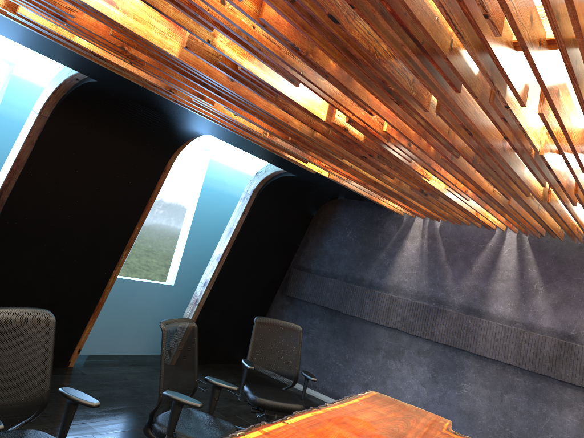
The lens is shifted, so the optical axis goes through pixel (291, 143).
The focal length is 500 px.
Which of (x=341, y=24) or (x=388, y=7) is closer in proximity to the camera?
(x=388, y=7)

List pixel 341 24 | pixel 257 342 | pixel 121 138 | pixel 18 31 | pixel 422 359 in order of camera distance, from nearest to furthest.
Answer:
pixel 341 24, pixel 18 31, pixel 257 342, pixel 121 138, pixel 422 359

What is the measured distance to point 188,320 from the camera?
4113 mm

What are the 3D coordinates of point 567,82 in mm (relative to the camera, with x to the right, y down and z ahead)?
(1984, -439, 3599)

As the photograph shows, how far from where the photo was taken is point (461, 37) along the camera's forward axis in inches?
80.1

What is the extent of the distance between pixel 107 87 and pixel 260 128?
156cm

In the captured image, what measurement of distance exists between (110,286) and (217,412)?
6.42 feet

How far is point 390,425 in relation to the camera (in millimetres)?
3991

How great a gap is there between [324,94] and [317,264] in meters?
5.60

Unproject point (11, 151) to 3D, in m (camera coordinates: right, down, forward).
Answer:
(-2.81, 0.07, 5.01)

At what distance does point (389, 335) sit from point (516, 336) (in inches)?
68.8

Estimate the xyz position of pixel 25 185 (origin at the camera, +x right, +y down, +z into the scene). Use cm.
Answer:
(-268, 42, 503)

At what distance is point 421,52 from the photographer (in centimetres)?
236

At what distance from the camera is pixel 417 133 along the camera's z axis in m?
3.40

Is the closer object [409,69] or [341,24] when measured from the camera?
[341,24]

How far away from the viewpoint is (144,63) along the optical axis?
11.3 ft

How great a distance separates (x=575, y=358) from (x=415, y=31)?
553cm

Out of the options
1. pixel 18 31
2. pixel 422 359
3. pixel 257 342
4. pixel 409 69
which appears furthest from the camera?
pixel 422 359

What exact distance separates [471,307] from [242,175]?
431cm

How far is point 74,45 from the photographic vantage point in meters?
3.39

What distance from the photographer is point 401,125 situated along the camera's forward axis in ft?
11.4

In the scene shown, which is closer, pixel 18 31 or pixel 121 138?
pixel 18 31

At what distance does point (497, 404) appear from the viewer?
6.18 m
